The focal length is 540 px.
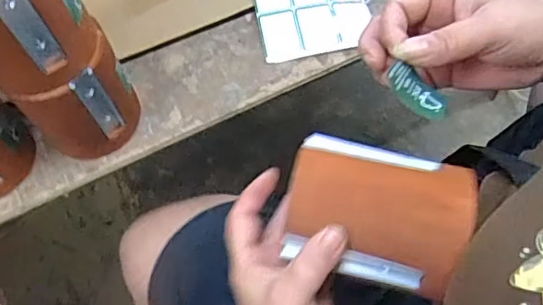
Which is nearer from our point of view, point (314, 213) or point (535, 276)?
point (535, 276)

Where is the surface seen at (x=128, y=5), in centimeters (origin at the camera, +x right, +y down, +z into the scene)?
(-13.2, -13.6, 48.4)

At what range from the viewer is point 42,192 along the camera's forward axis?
0.43 meters

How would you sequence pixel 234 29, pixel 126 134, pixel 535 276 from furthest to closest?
pixel 234 29
pixel 126 134
pixel 535 276

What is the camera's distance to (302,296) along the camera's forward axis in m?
0.31

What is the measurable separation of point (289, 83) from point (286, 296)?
0.21 metres

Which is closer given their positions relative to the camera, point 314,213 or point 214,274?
point 314,213

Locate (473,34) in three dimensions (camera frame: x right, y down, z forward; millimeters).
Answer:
(109, -64, 291)

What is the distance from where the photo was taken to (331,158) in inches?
12.54

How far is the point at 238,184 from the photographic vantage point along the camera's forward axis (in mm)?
1150

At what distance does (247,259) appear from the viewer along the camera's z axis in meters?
0.35

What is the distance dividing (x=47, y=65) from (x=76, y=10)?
0.04 meters

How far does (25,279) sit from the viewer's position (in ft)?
3.48

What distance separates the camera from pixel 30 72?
1.121ft

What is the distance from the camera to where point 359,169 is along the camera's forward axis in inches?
12.40

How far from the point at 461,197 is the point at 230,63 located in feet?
0.81

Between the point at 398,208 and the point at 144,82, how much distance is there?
262 mm

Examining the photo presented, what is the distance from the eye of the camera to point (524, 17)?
29.3 cm

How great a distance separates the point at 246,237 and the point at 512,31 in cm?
20.2

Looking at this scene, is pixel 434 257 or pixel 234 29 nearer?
pixel 434 257

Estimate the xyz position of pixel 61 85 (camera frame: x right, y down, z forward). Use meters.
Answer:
(-0.142, -0.046, 0.357)

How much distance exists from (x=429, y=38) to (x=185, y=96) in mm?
231

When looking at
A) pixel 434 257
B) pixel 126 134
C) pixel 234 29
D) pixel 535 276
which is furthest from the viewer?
pixel 234 29
